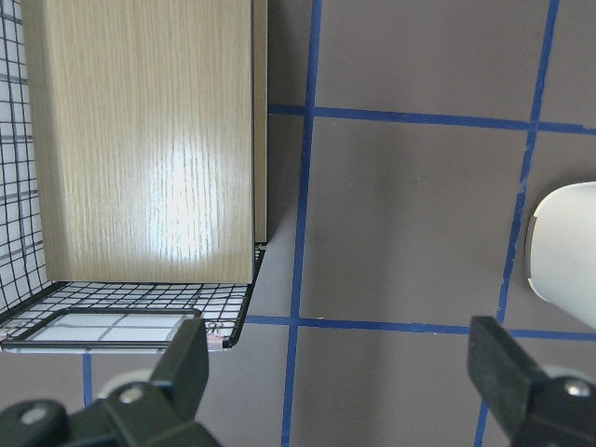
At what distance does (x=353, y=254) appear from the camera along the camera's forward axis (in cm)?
48.5

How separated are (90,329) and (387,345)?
318 mm

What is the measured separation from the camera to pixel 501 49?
0.46 meters

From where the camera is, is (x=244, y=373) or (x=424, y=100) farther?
(x=244, y=373)

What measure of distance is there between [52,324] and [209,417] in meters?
0.24

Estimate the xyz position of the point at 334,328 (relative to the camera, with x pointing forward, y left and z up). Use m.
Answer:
(0.496, -0.038, -0.122)

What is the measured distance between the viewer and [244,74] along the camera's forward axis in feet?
1.26

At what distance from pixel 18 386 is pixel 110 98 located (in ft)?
1.19

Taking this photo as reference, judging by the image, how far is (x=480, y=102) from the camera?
1.533 feet

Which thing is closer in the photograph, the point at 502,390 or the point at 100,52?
the point at 502,390

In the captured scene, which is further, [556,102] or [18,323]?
[556,102]

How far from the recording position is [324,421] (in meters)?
0.51

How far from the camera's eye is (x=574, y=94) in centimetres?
46.8

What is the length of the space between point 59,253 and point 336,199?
0.28 metres

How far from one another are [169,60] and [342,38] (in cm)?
18.7

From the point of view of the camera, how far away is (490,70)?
1.519ft

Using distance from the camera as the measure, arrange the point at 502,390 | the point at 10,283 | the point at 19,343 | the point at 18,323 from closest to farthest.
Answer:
the point at 502,390 < the point at 19,343 < the point at 18,323 < the point at 10,283

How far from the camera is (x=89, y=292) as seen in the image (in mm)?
400

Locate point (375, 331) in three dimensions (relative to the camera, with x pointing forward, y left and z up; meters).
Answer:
(0.498, -0.085, -0.126)

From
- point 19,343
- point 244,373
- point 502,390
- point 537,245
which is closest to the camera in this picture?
point 502,390

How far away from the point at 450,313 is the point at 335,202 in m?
0.18

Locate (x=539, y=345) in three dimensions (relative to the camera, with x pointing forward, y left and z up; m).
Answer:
(0.503, -0.278, -0.143)

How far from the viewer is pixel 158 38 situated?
1.206 ft
